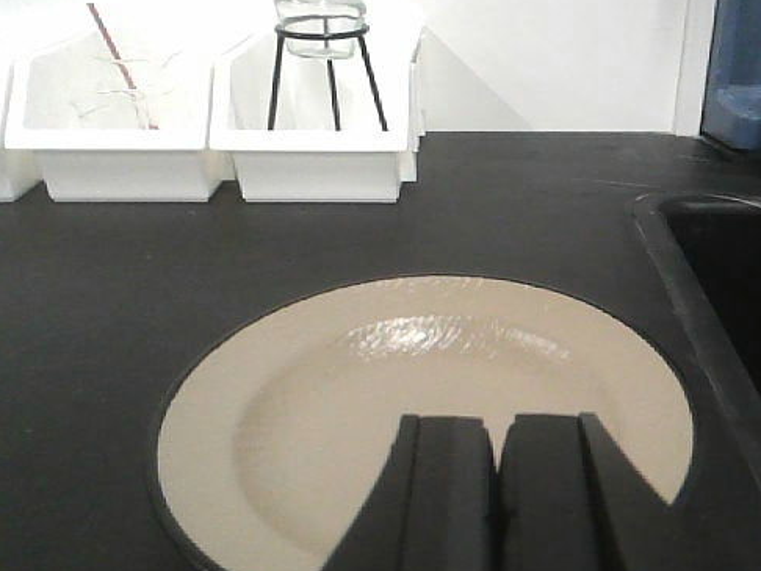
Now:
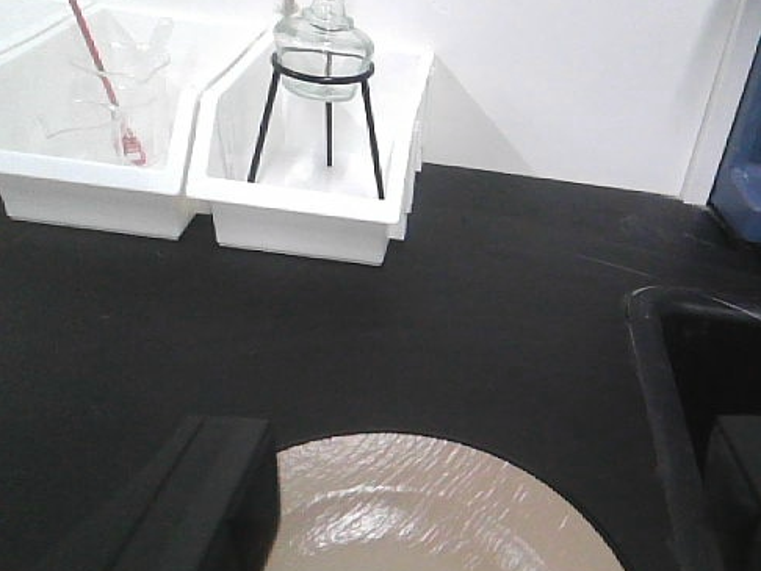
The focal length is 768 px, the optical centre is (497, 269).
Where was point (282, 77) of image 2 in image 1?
[286, 40]
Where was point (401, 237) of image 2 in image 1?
[412, 178]
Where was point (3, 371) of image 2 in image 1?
[61, 297]
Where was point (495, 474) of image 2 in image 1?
[520, 296]
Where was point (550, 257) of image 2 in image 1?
[554, 183]
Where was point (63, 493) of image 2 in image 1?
[127, 370]
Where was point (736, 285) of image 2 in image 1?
[734, 185]
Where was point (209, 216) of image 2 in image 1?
[233, 180]
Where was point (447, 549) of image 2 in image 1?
[482, 355]
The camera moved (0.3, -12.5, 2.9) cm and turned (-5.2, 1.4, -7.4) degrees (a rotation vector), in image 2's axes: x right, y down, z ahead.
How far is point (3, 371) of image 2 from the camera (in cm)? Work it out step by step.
Same point in image 1: (61, 297)
Lens distortion: small
Without the rotation = (61, 297) rotated by (5.2, -1.4, 7.4) degrees = (39, 169)
Shift in y = 169 − 371 = -202 px
Pixels from centre = 169 − 269 = -100 px
Depth = (focal length × move down − pixels from centre × move ahead) ÷ shift = (768 × (-12.5) − (-100) × 2.9) ÷ (-202) = (-9600 − (-290)) ÷ (-202) = -9310 ÷ (-202) = 46.1 cm
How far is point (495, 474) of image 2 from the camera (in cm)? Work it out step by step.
Same point in image 1: (520, 296)
Lens distortion: small
Without the rotation = (520, 296) rotated by (5.2, -1.4, 7.4) degrees = (502, 228)
Shift in y = 228 − 474 = -246 px
Pixels from centre = 228 − 269 = -41 px
Depth = (focal length × move down − pixels from centre × move ahead) ÷ shift = (768 × (-12.5) − (-41) × 2.9) ÷ (-246) = (-9600 − (-118.9)) ÷ (-246) = -9481.1 ÷ (-246) = 38.5 cm
